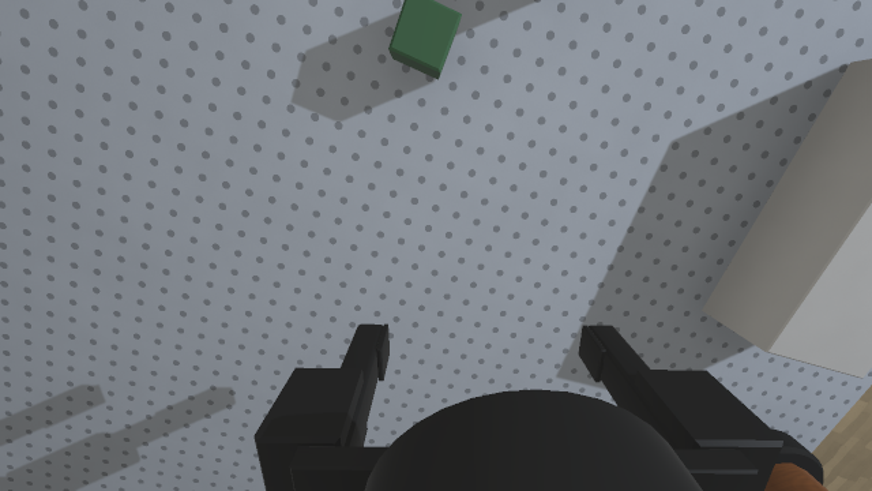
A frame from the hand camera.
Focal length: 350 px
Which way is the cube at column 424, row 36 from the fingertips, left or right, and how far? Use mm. 26 millimeters left.
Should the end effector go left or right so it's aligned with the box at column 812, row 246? Right.
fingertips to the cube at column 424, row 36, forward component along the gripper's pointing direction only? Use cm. Around 6.4 centimeters.
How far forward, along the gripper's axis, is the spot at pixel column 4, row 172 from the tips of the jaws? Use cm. Around 8.1 centimeters.
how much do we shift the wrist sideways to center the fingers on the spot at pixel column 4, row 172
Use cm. 27.4 centimeters left.
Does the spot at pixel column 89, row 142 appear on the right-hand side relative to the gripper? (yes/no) No.
